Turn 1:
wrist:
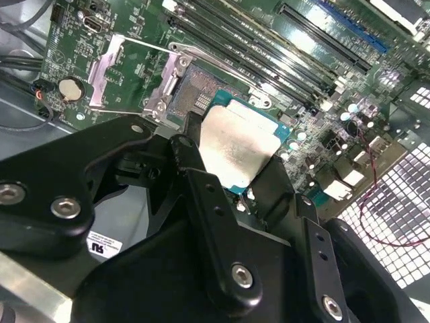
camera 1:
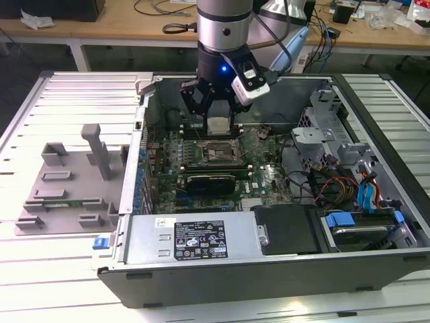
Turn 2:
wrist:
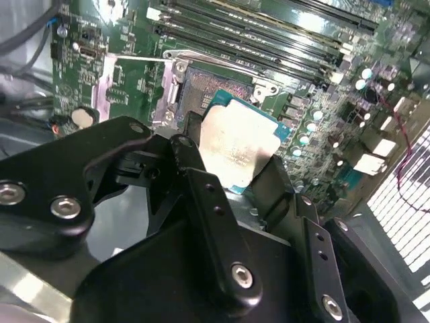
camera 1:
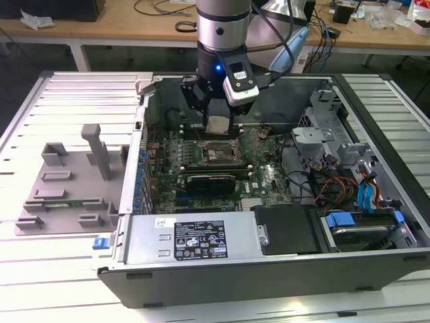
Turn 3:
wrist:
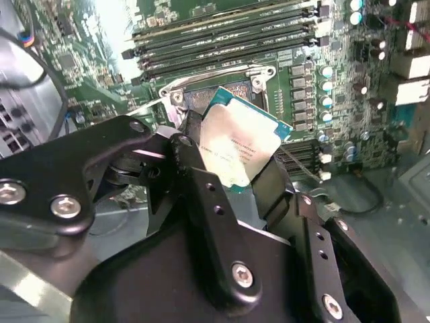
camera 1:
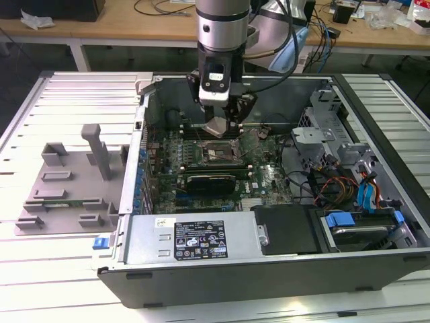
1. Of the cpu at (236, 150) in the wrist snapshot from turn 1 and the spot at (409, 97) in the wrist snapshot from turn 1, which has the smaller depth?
the cpu at (236, 150) in the wrist snapshot from turn 1
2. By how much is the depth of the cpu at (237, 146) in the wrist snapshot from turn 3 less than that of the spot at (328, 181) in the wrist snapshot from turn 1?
4.6 in
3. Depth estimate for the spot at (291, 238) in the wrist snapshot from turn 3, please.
3.9 in
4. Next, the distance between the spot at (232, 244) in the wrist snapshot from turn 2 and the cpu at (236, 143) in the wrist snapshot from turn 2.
3.3 in
